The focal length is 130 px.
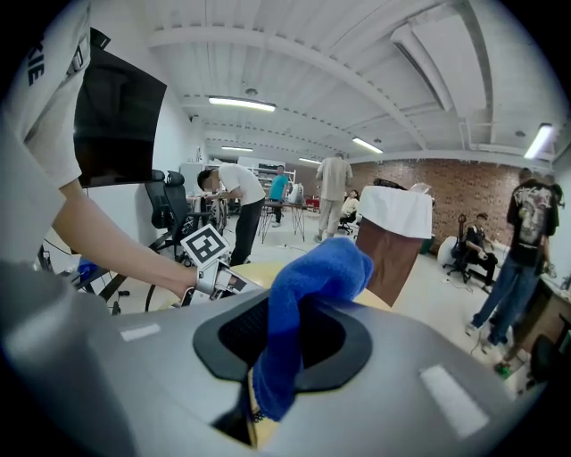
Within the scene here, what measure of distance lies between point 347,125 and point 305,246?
3318mm

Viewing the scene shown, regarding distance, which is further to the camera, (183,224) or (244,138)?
(244,138)

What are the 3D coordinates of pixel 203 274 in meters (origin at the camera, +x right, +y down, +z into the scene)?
(-0.134, 0.081, 0.190)

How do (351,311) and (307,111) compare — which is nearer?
(351,311)

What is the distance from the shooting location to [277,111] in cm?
264.6

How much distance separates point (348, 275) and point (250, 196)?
1.41 m

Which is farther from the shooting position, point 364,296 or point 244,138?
point 244,138

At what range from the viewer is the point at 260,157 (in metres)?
4.79

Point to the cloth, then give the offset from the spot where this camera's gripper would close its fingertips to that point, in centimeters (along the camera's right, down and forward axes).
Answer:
(303, 274), offset (1.8, -2.0, -2.2)

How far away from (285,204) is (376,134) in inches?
131.99

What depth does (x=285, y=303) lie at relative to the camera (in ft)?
0.26

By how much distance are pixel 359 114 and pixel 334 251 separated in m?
3.70

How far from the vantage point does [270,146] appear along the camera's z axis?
4.69 meters

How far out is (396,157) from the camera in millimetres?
3380

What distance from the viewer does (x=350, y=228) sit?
12.287 feet

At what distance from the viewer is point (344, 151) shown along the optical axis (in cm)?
451.3

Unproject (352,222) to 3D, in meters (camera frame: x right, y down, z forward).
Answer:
(1.900, -0.051, 3.650)

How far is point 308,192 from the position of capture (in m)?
5.53
